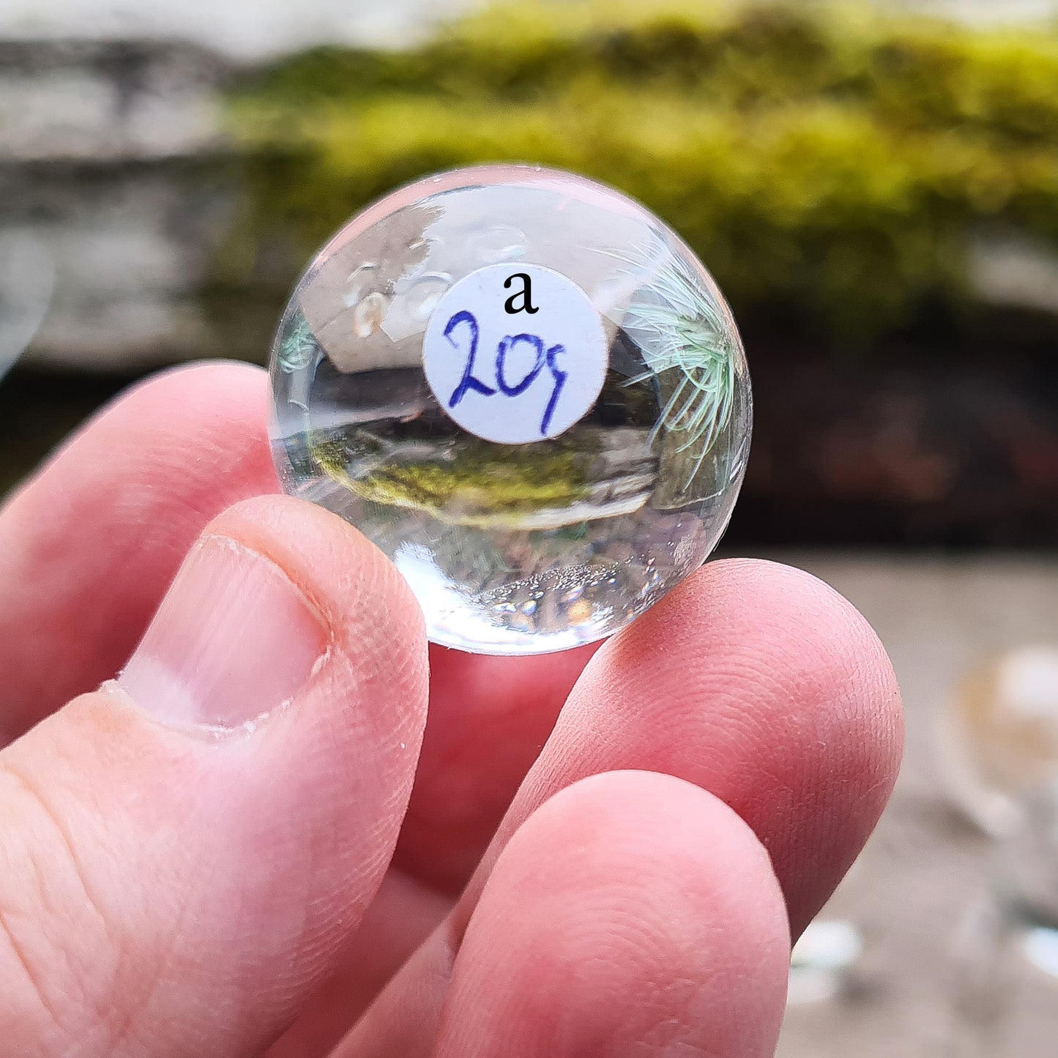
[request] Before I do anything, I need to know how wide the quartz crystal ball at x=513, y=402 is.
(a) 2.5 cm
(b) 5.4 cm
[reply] a
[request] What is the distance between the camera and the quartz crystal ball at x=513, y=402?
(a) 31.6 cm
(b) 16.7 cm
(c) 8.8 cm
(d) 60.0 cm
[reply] c
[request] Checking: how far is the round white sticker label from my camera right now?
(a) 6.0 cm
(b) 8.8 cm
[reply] b
